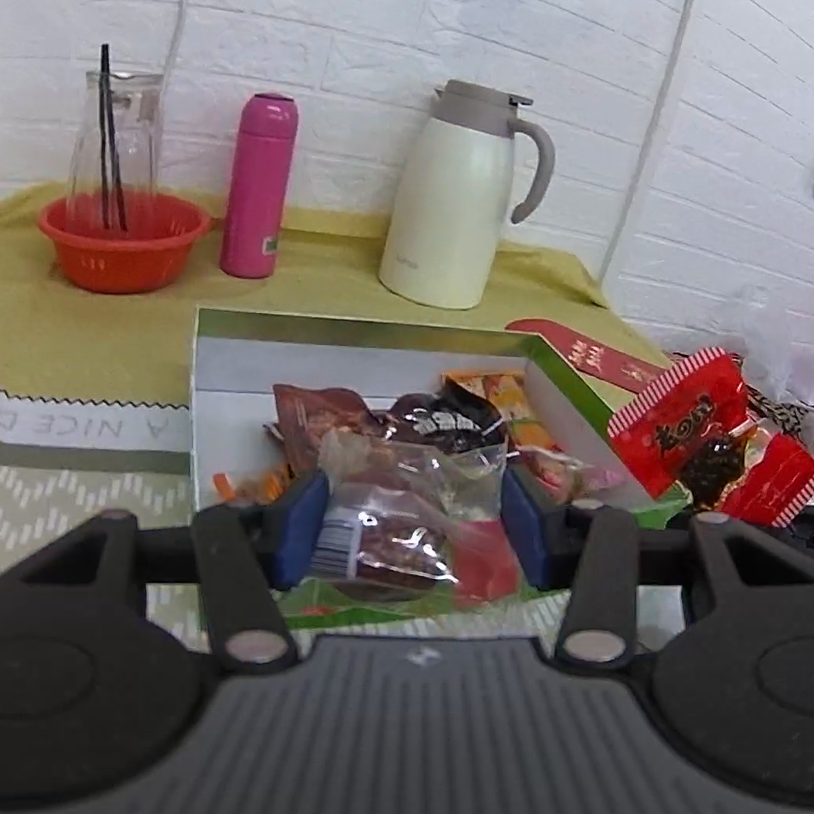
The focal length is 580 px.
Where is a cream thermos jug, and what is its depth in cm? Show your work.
Pixel: (455, 185)
Edges: (420, 302), (511, 94)
Size in pixels = sqrt((511 - 420)^2 + (302 - 94)^2) = 227 px
Real size: about 26.6 cm
Distance from the camera = focal length * real size / size in pixels = 580 * 26.6 / 227 = 68.0 cm
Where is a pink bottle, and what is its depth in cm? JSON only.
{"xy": [270, 115], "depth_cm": 55.2}
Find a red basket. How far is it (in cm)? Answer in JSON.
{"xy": [99, 266], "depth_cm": 47.5}
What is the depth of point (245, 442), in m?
0.37
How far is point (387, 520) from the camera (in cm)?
13.9
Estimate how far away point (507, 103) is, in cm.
60.5
